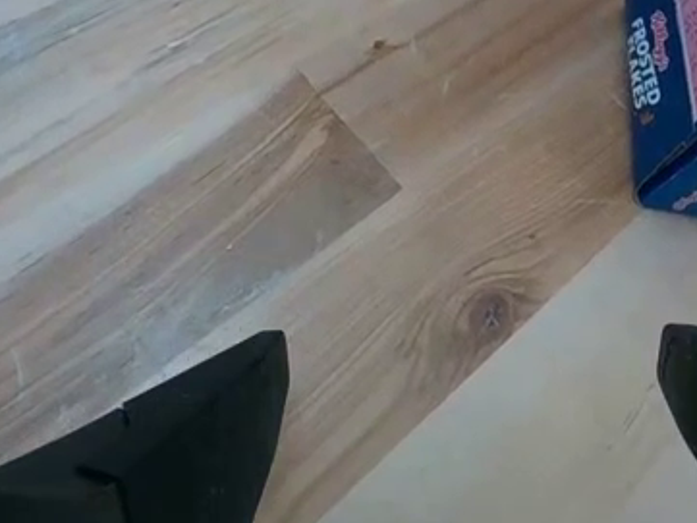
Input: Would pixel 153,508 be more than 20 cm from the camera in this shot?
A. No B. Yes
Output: A
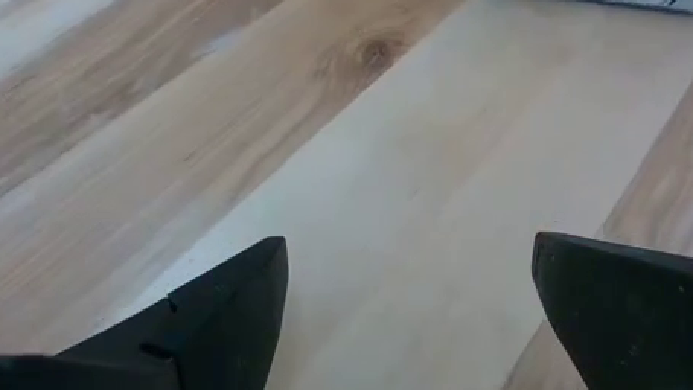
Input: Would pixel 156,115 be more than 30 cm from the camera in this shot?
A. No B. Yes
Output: A
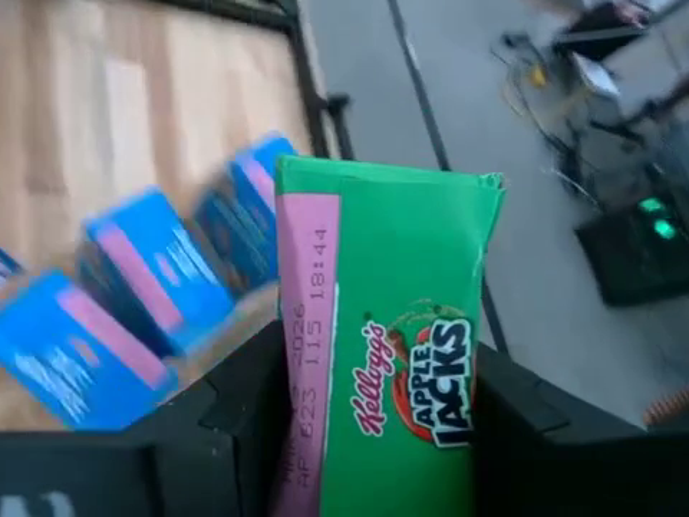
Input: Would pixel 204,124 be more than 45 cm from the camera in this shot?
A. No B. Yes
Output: B
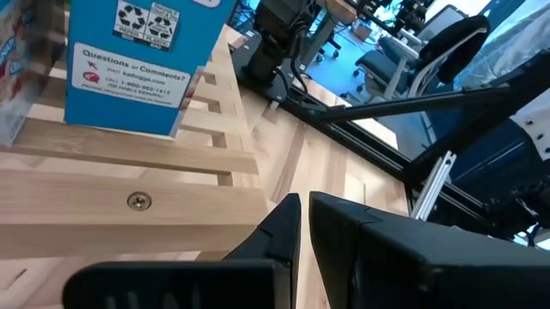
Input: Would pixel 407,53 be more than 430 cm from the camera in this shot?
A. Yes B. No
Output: B
